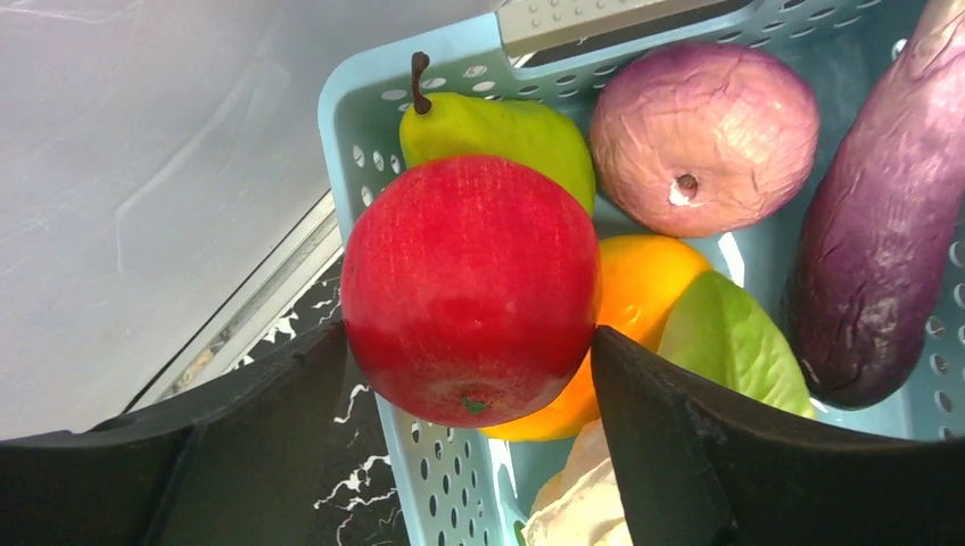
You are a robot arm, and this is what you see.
Need the closer of the basket and the pear to the camera.
=> In this photo, of the basket and the pear, the one closer to the camera is the pear.
For a two-finger grasp, how wide is the apple? (in m)
=> The apple has a width of 0.066m.
Range to the apple? (in m)
=> In this image, the depth of the apple is roughly 0.110m.
How much is the distance from the apple at (470, 267) to the pear at (453, 124)? (in m)
=> In the real scene, the apple at (470, 267) and the pear at (453, 124) are separated by 0.062m, point to point.
